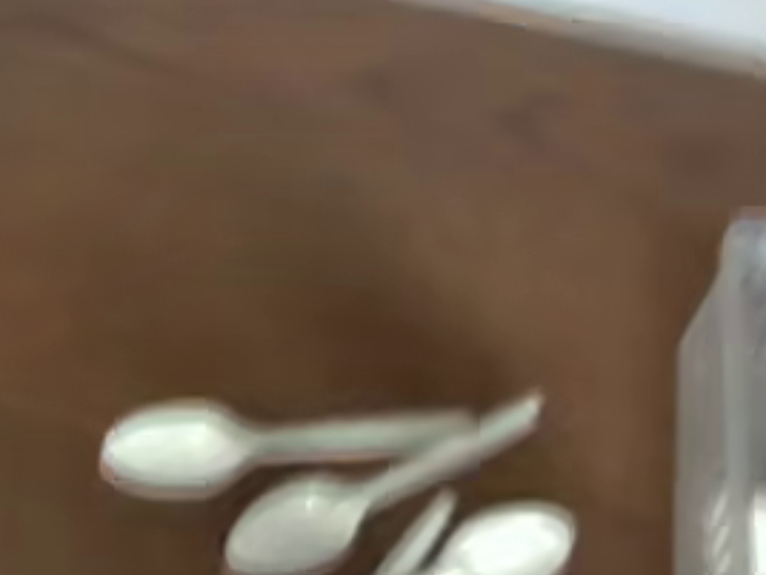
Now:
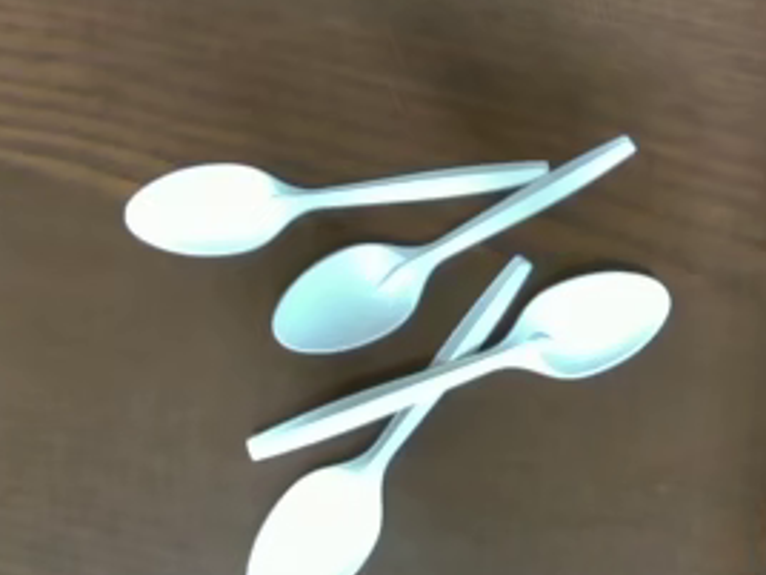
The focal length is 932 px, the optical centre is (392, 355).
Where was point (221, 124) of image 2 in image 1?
[187, 374]
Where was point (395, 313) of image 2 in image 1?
[336, 539]
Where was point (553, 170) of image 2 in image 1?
[473, 422]
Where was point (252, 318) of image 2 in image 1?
[205, 544]
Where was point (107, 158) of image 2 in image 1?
[82, 397]
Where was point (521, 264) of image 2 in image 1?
[447, 497]
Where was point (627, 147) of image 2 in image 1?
[534, 408]
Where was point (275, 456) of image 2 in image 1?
out of view
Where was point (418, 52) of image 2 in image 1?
[358, 322]
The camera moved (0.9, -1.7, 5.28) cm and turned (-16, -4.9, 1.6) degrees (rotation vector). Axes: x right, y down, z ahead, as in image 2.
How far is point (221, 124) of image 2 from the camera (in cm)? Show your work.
Same point in image 1: (187, 374)
Lens distortion: small
Without the rotation = (187, 374) rotated by (16, 4.9, -1.6) degrees = (261, 115)
Parallax in x = 261 - 221 = 40 px
Pixels from centre = 261 - 392 = -131 px
Depth = (focal length * move right - pixels from centre * move ahead) / parallax = (932 * 0.9 - (-131) * 5.28) / 40 = (838.8 - (-691.68)) / 40 = 1530.48 / 40 = 38.3 cm
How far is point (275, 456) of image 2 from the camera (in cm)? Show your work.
Same point in image 1: out of view, so can't triangulate
Depth ~ 35.0 cm
